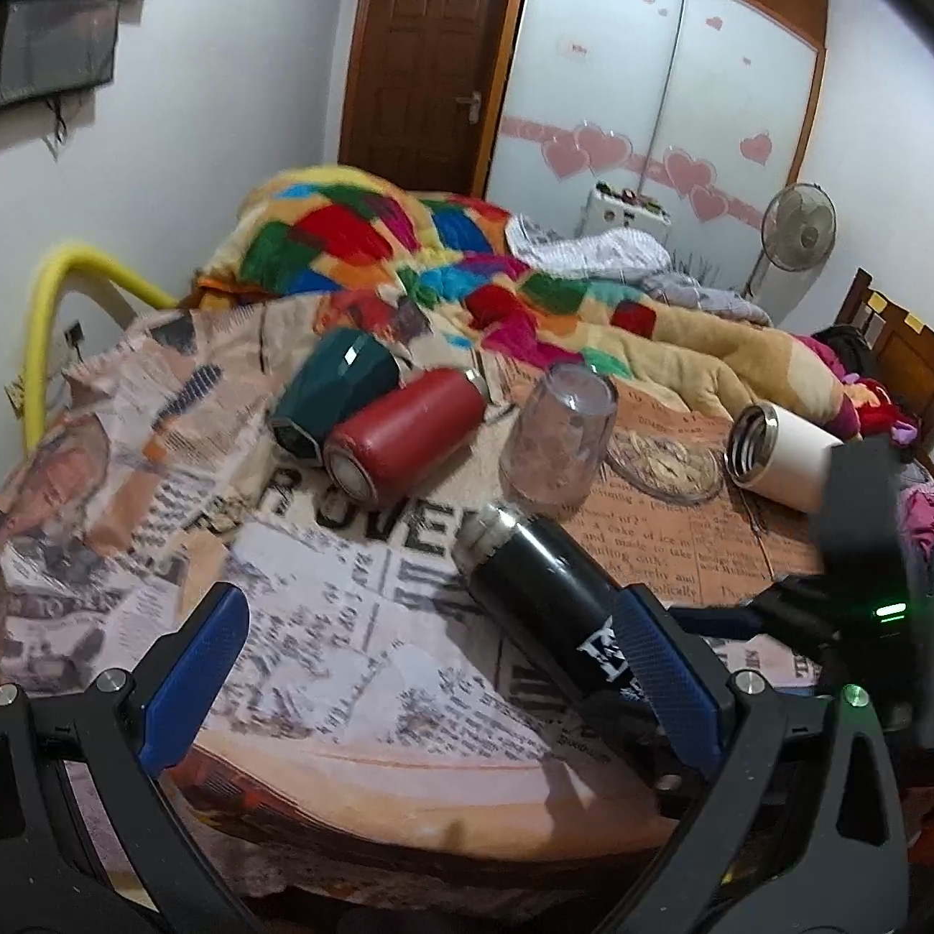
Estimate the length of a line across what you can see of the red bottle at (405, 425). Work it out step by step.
True span ≈ 5.7 cm
Edge pixels: (385, 396), (435, 468)
Span in pixels = √((435 - 385)² + (468 - 396)²) = 88 px
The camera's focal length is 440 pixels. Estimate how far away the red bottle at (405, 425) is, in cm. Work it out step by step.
Depth = focal length · true span / span in pixels = 440 · 5.7 / 88 = 28.5 cm
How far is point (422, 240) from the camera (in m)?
0.827
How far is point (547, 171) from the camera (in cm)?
167.5
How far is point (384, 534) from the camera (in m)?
0.278
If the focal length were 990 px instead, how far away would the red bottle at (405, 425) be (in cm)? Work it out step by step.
Depth = focal length · true span / span in pixels = 990 · 5.7 / 88 = 64.1 cm
